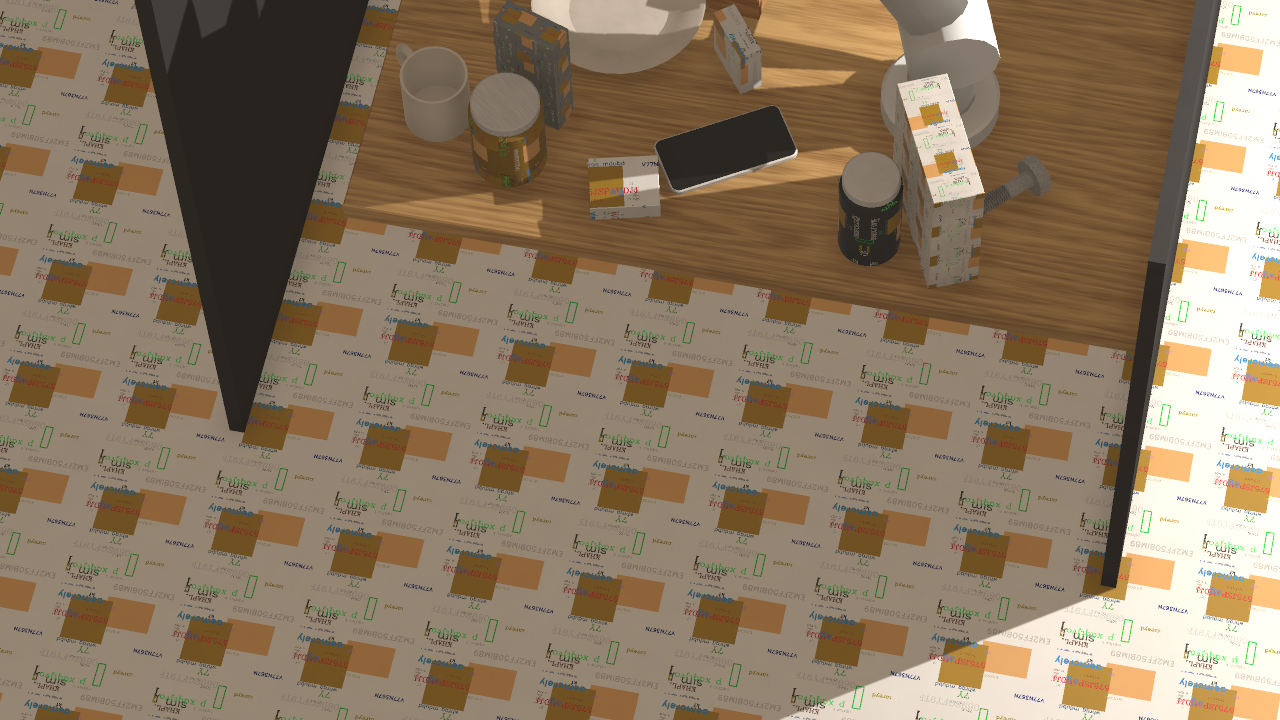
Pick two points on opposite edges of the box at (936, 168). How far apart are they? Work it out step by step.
Physical size ≈ 24.8 cm
Opposite edges: (918, 79), (961, 281)
Size in pixels = √((961 − 918)² + (281 − 79)²) = 207 px
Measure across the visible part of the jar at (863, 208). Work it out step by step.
Physical size ≈ 7.1 cm
Opposite edges: (839, 207), (901, 210)
Size in pixels = √((901 − 839)² + (210 − 207)²) = 62 px
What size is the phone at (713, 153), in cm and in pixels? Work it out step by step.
Physical size ≈ 15.8 cm
Opposite edges: (662, 169), (788, 130)
Size in pixels = √((788 − 662)² + (169 − 130)²) = 132 px
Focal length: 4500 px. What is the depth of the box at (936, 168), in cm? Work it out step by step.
Distance from the camera = focal length × physical size ÷ size in pixels = 4500 × 24.8 ÷ 207 = 539.1 cm
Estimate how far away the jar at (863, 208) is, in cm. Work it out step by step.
Distance from the camera = focal length × physical size ÷ size in pixels = 4500 × 7.1 ÷ 62 = 515.3 cm
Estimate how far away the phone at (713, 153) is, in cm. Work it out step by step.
Distance from the camera = focal length × physical size ÷ size in pixels = 4500 × 15.8 ÷ 132 = 538.6 cm
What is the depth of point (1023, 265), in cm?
523.7
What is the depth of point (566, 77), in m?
5.28
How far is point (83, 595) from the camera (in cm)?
575.0
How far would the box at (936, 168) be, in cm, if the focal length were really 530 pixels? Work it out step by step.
Distance from the camera = focal length × physical size ÷ size in pixels = 530 × 24.8 ÷ 207 = 63.5 cm
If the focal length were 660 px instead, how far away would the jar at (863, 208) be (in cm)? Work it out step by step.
Distance from the camera = focal length × physical size ÷ size in pixels = 660 × 7.1 ÷ 62 = 75.6 cm
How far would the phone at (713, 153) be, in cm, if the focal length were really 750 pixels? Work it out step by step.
Distance from the camera = focal length × physical size ÷ size in pixels = 750 × 15.8 ÷ 132 = 89.8 cm
